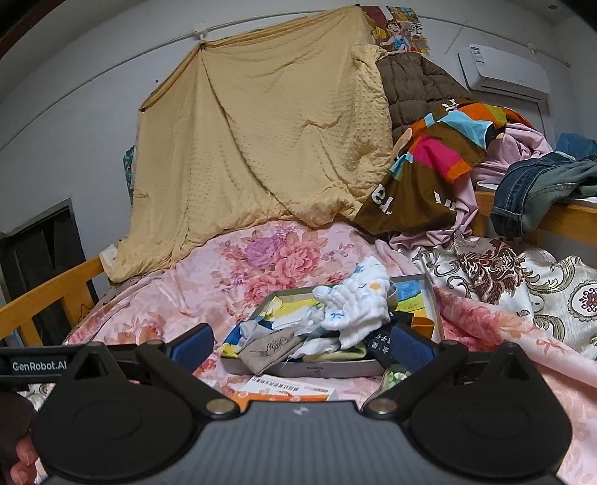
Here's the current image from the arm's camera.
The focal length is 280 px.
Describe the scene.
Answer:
A black gripper faces a bed covered in pink floral fabric, where a shallow grey container holds a pile of small cloth items. A large yellow cloth hangs behind it, and colourful blankets and denim are heaped on the right. An air conditioner is mounted on the pale wall above.
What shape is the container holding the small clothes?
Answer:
Rectangular
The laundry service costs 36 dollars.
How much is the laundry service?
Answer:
36 dollars
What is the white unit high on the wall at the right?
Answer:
An air conditioner
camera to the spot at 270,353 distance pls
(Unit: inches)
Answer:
15.8
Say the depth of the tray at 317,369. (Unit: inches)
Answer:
14.6
